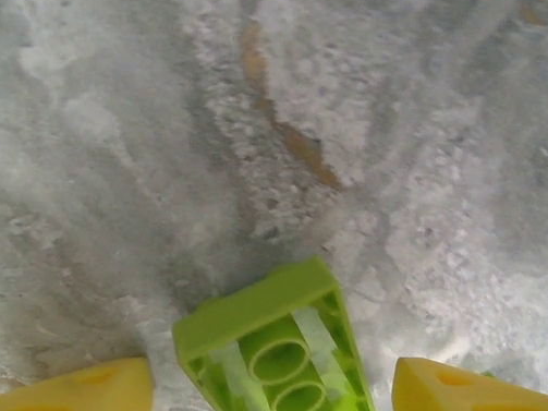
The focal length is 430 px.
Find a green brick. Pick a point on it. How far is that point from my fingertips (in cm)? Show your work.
Where the fingertips would meet: pixel (271, 380), depth ≈ 9.3 cm
Green brick: pixel (282, 373), depth ≈ 8.8 cm
Ahead = object depth - fingertip depth = 8.8 - 9.3 = -0.5 cm
Right of the fingertips ≈ 0.2 cm
Down from the fingertips ≈ -0.3 cm
Distance = √(ahead² + right² + down²) = √((-0.5)² + 0.2² + (-0.3)²) = 0.6 cm
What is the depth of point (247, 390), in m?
0.095
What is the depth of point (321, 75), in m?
0.070
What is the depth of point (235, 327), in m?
0.076
